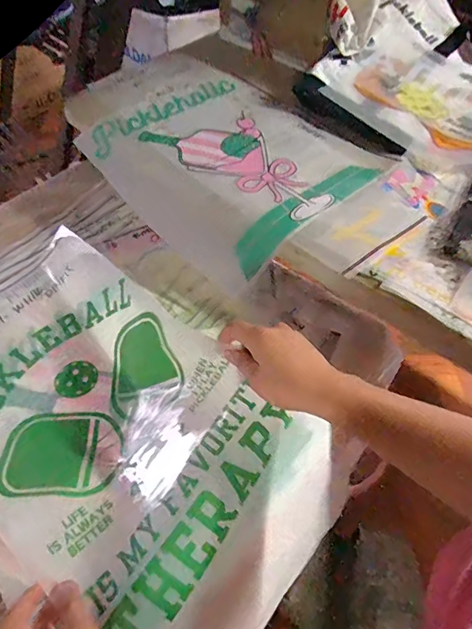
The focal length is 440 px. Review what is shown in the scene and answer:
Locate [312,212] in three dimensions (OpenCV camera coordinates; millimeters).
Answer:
(101, -135, 581)

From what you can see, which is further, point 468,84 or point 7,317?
point 468,84

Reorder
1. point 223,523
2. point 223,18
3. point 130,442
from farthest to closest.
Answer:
point 223,18 → point 130,442 → point 223,523

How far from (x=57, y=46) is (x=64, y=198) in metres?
0.391

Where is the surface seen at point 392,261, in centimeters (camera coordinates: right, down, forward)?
(18.8, -6.4, 52.5)

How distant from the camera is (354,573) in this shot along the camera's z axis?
3.238 feet

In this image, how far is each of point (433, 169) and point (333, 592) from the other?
90.4 cm

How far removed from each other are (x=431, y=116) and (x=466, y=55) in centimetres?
27.2

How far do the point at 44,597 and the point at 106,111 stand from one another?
2.292ft

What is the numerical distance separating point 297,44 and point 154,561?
85.5 centimetres

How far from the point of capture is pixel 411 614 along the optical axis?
937mm

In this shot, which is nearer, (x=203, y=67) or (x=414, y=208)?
(x=414, y=208)

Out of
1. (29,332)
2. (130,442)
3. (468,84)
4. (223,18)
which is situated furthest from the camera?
(223,18)

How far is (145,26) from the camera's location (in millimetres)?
1875

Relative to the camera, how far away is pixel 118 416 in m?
0.510

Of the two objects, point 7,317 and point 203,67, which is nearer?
point 7,317

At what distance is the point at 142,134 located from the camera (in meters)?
0.682

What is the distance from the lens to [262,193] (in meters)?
0.597

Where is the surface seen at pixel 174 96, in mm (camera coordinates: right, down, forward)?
(-107, -381, 764)

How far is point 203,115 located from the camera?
0.731m

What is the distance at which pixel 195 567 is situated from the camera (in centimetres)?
39.3

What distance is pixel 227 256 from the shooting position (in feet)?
1.922

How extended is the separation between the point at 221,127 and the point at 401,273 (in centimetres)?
39.4
